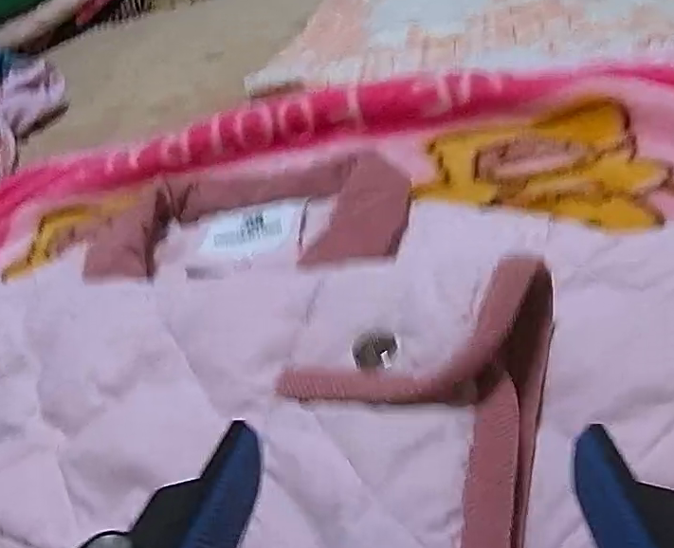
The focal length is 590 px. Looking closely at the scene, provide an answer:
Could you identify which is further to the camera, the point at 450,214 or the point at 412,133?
the point at 412,133

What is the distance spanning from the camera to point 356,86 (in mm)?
514

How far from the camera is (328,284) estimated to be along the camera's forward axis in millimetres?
231

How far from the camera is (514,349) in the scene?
0.594 feet

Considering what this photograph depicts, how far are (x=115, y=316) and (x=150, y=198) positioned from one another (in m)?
0.186

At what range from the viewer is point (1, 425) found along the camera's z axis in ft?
0.780

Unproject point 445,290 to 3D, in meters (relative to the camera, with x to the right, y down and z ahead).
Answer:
(0.039, 0.006, 0.209)

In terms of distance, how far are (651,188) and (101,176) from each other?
501mm

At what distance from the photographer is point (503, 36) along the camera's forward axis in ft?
2.177

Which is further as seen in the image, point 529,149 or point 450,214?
point 529,149

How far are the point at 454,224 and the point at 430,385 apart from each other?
0.166m

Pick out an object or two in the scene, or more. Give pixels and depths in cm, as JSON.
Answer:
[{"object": "folded sleeve cuff", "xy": [488, 424], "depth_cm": 17.4}]

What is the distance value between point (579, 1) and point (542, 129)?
460mm

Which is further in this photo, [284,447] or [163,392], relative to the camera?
[163,392]

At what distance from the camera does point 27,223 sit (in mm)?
571

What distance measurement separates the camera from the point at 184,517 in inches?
3.31

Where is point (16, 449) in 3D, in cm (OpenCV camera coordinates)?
(-14.4, 7.5, 22.1)

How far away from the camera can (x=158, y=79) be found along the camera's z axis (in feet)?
3.040
